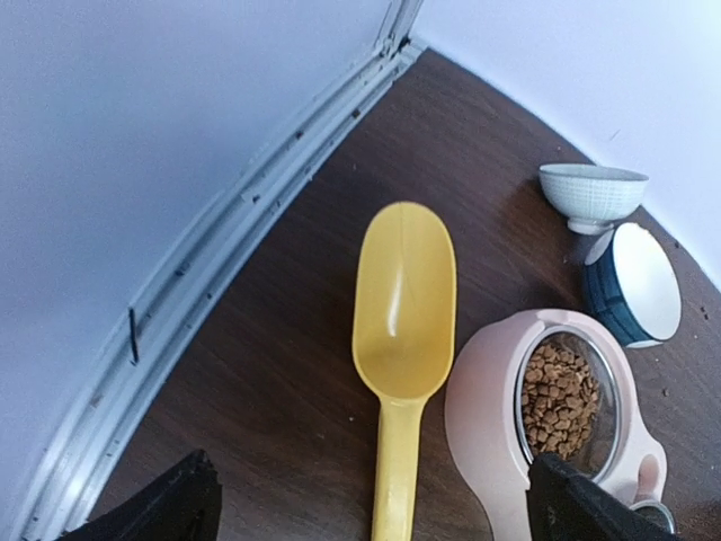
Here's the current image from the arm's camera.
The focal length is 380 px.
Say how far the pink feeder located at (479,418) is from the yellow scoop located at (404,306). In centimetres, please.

8.6

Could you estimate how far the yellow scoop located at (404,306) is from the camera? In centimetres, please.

22.0

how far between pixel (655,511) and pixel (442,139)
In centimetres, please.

37.7

